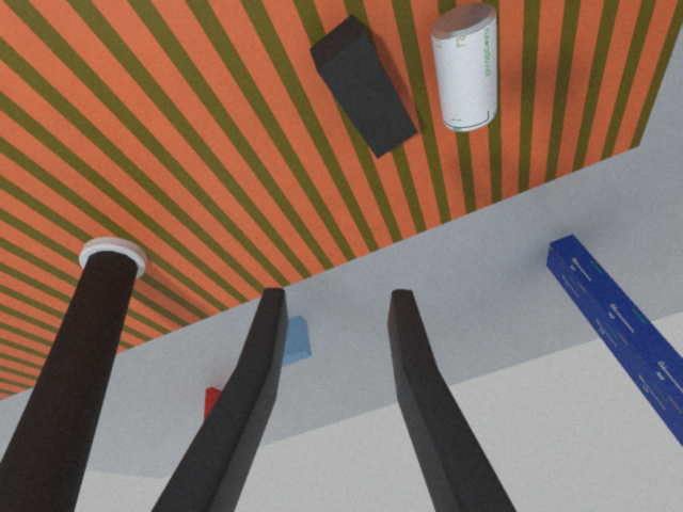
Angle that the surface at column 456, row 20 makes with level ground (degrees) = 90
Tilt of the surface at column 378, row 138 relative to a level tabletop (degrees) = 0
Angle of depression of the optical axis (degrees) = 40
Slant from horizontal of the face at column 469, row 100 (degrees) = 19
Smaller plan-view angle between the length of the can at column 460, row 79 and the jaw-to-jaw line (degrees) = 69
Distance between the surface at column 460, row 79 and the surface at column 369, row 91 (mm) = 105
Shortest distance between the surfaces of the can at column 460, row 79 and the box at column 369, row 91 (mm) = 43
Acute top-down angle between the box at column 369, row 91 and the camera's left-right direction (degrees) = 57
